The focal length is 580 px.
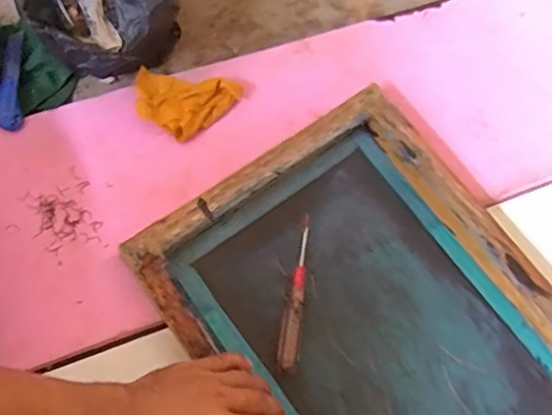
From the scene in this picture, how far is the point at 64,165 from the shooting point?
0.612m

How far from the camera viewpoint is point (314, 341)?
24.39 inches

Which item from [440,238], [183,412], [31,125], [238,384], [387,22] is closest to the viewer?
[183,412]

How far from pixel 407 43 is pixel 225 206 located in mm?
337

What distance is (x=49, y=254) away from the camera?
0.591 meters

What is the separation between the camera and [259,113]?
687 mm

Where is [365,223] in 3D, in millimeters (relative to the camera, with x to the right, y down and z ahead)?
(95, 16, 665)

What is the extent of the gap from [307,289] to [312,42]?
30.4 cm

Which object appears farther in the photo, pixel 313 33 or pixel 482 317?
pixel 313 33

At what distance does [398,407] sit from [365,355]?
0.182 feet

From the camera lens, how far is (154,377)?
53.7cm

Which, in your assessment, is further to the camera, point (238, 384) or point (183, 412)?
point (238, 384)

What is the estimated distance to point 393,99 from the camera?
0.722 m

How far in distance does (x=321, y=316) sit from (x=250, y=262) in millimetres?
90

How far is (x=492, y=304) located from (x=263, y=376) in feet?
0.869

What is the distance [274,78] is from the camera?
0.697 metres

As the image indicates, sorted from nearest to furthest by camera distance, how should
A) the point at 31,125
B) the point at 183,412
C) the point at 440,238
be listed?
the point at 183,412 < the point at 31,125 < the point at 440,238

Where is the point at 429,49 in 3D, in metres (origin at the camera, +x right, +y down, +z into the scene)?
(0.193, -0.203, 0.766)

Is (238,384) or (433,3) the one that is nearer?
(238,384)

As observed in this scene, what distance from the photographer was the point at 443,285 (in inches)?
26.29

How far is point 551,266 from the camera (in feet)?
2.344

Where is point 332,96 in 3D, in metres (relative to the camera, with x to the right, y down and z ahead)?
(0.066, -0.135, 0.712)

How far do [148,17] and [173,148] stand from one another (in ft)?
0.513
